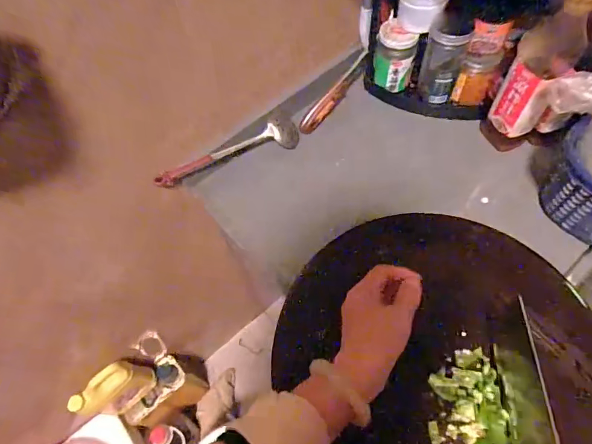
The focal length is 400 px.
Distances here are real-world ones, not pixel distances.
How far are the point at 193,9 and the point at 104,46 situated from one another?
0.146m

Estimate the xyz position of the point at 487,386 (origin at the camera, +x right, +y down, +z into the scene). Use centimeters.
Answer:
(20.4, 17.5, 42.9)

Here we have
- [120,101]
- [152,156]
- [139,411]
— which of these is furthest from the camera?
[139,411]

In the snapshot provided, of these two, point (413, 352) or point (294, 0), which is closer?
point (413, 352)

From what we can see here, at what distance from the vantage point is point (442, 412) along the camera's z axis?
1.398 feet

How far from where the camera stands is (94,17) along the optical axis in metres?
0.431

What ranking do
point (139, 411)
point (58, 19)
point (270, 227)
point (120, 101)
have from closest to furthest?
1. point (58, 19)
2. point (120, 101)
3. point (270, 227)
4. point (139, 411)

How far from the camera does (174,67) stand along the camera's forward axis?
1.761 feet

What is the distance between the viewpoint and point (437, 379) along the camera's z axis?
1.450 ft

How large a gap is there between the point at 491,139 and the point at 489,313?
32.5 centimetres

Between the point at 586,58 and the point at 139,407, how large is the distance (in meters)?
1.179

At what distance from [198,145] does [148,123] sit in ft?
0.302

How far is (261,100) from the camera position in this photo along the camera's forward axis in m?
0.655

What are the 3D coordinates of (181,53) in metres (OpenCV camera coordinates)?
(-0.154, -0.226, 0.541)

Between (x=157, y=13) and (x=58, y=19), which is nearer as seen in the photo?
(x=58, y=19)

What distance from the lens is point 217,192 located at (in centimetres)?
63.7

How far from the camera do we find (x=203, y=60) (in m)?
0.569

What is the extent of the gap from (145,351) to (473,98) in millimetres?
933

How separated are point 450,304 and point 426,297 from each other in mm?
28

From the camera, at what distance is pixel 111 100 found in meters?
0.466

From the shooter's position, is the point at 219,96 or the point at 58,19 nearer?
the point at 58,19

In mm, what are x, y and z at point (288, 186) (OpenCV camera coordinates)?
(-14, -64, 726)

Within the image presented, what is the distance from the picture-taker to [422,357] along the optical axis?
456 mm
